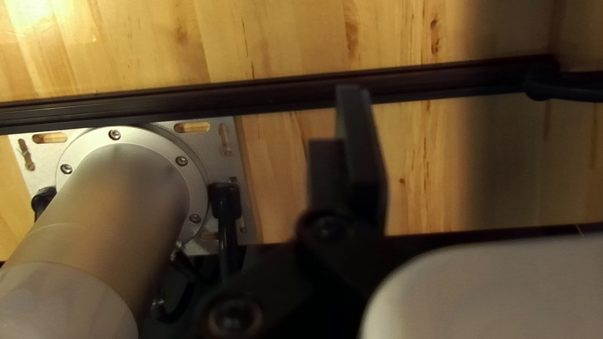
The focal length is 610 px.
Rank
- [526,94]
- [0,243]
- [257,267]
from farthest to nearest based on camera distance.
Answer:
[0,243]
[526,94]
[257,267]

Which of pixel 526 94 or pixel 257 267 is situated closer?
pixel 257 267

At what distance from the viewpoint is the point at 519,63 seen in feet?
1.403

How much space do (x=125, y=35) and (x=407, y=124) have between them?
0.223m

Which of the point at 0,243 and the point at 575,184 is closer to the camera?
the point at 575,184

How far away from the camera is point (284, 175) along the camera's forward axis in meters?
0.498

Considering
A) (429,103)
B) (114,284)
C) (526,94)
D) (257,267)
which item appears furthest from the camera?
(429,103)

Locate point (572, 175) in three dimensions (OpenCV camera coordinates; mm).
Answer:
(212, 4, 482)

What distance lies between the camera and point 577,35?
1.382 feet

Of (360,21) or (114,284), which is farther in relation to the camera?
(360,21)

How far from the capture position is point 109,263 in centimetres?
36.5

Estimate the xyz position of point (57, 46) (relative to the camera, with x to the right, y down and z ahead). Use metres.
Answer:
(-0.185, -0.093, 0.450)

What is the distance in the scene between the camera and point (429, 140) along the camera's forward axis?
1.549ft

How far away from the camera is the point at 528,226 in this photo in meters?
0.509

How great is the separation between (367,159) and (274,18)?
333 millimetres

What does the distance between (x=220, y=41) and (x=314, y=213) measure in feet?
1.158

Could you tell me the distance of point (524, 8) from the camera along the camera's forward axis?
0.414 m

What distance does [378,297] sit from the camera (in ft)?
0.259

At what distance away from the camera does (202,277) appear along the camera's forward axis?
550 millimetres

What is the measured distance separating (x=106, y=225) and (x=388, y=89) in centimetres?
21.7

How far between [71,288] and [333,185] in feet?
0.866

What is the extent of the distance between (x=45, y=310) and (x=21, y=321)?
0.045 feet

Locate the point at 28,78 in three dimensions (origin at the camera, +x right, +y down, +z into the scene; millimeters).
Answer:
(-213, -71, 465)
